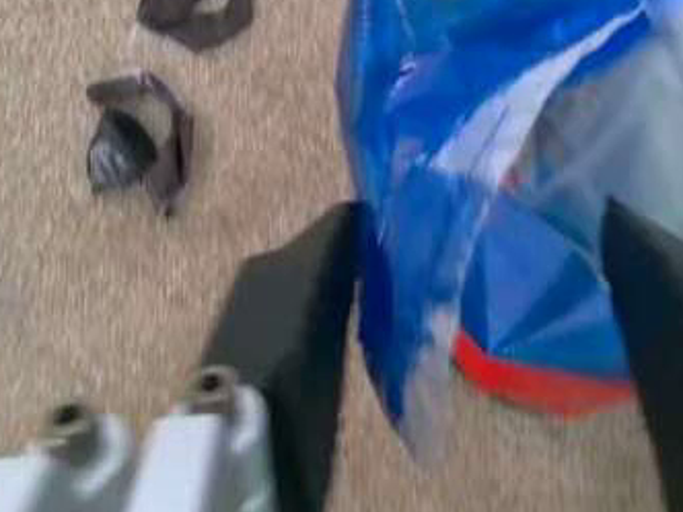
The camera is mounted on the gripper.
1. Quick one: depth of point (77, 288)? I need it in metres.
about 0.363m
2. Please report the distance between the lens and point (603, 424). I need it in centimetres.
about 39.2cm
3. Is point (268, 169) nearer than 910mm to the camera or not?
yes
